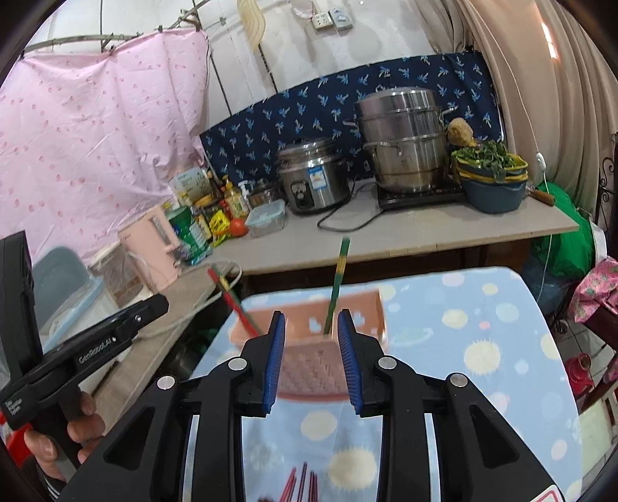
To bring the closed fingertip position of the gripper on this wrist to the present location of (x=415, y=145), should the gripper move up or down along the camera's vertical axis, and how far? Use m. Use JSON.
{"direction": "up", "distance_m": 0.353}

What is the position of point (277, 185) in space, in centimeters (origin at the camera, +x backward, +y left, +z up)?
(-103.9, 15.1, 33.2)

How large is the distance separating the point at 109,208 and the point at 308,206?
0.744 m

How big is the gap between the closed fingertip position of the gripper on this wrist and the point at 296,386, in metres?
0.221

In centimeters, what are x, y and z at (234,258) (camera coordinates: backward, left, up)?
(-76.6, 25.3, 0.5)

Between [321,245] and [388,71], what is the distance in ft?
2.599

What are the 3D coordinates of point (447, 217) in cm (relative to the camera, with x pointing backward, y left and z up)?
(-57.7, -37.9, 11.5)

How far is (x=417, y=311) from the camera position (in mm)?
394

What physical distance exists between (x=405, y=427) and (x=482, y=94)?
110.5cm

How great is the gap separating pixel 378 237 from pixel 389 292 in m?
0.189

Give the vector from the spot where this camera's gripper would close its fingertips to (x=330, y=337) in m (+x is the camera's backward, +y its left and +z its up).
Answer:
(-0.103, -0.019, -0.042)

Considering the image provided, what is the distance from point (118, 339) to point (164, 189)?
1.067 metres

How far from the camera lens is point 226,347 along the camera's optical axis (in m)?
0.470

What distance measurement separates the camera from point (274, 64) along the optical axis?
87.7 cm

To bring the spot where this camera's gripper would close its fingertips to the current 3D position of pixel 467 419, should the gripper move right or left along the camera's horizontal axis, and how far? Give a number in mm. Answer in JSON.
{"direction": "right", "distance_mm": 44}

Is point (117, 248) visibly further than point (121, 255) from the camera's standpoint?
No

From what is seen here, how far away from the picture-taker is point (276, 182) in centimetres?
107.3

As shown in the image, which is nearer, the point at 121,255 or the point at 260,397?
the point at 260,397

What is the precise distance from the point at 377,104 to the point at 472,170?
1.043ft

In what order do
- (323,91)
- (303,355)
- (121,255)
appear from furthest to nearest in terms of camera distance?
(323,91), (121,255), (303,355)

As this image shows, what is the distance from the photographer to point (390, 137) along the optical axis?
58.7 cm

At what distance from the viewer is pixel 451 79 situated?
640 mm

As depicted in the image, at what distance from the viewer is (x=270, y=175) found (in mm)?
1148

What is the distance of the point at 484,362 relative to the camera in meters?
0.255

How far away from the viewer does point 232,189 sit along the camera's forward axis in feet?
3.321

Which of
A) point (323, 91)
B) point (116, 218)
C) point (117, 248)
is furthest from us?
point (323, 91)

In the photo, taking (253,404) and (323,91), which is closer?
(253,404)
